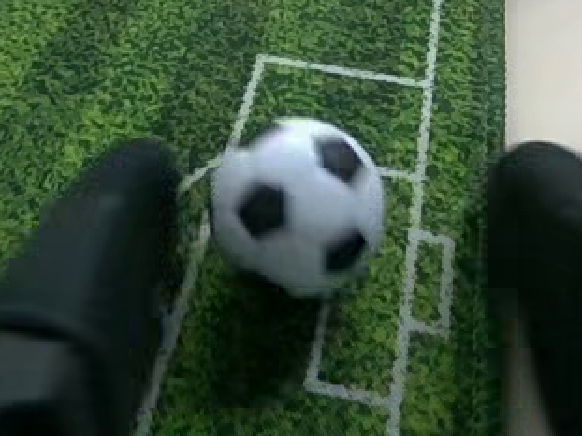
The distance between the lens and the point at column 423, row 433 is 9.2 centimeters.
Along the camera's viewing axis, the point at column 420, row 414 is 9.3 centimeters out.
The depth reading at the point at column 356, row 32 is 12.9 centimeters.
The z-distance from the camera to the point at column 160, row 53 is 12.8 centimeters.
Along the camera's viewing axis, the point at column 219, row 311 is 10.0 centimeters out.
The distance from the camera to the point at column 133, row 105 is 12.0 centimeters.
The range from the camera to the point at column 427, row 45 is 12.7 centimeters.
